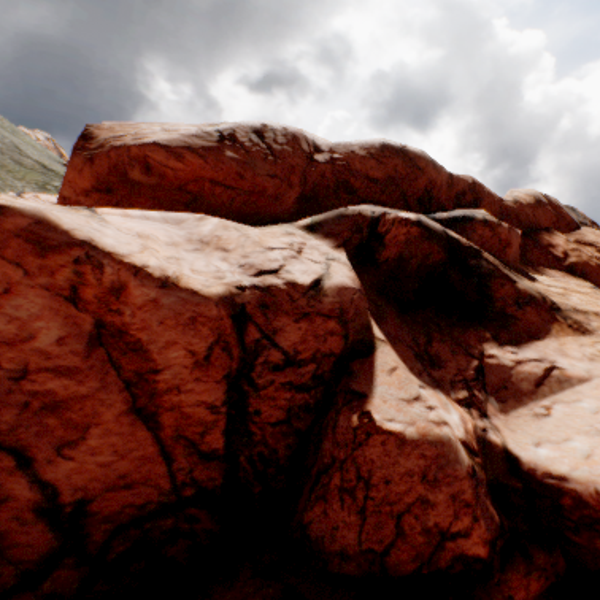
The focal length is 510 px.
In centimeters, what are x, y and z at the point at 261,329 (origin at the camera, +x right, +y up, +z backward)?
(-106, -87, -1572)

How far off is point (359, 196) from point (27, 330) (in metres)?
16.5

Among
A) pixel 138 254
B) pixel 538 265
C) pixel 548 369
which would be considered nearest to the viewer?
pixel 138 254

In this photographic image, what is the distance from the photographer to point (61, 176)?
76667 mm

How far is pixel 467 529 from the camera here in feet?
40.8

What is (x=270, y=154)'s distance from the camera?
25173 mm

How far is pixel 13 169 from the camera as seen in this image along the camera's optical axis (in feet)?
232

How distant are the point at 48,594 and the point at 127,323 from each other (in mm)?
7039

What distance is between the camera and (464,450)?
43.9 ft

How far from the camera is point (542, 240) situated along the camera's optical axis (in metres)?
29.4

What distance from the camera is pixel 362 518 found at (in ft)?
42.9

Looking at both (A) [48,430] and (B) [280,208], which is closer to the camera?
(A) [48,430]

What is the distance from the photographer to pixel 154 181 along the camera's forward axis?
23.7 m

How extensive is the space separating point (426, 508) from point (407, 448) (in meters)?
1.54

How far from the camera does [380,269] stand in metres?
20.4

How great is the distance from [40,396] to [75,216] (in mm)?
4975

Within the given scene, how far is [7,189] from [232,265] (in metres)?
54.9

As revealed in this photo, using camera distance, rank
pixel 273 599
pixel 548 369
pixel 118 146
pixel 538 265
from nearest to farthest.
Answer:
pixel 273 599, pixel 548 369, pixel 118 146, pixel 538 265

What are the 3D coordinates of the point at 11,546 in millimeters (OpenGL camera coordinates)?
(-6903, -6031, -13738)

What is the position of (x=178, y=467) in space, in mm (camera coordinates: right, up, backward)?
(-3271, -4682, -15006)

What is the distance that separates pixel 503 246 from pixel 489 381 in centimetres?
1082

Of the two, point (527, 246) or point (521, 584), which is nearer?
point (521, 584)

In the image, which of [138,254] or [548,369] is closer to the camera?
[138,254]
